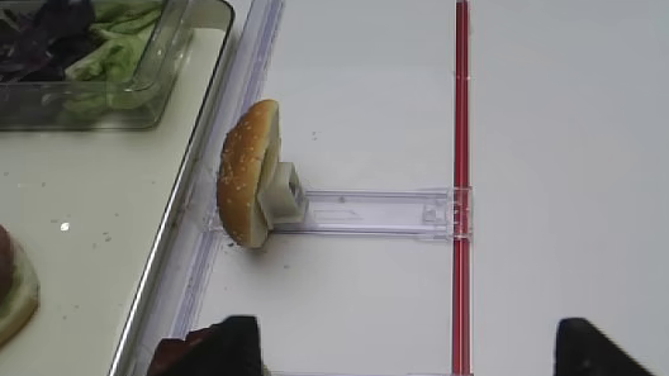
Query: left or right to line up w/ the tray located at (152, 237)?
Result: left
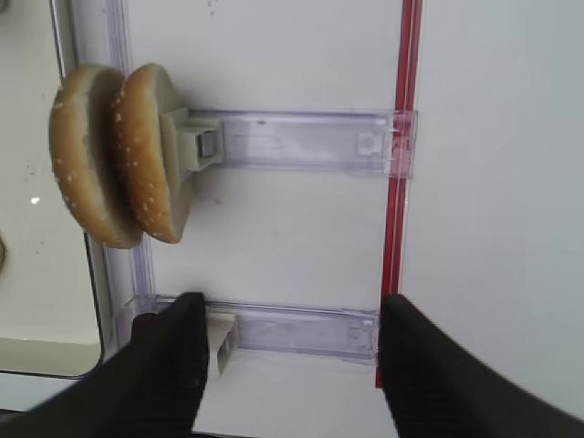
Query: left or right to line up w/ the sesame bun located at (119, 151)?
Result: left
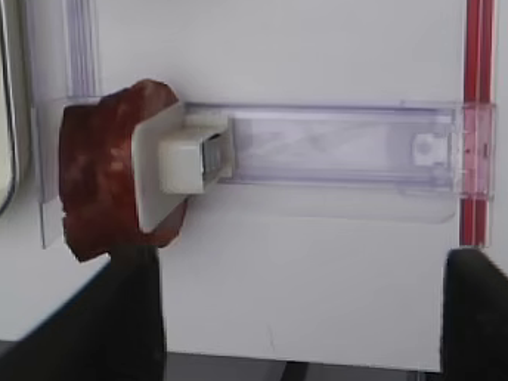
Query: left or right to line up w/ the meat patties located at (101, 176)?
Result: left
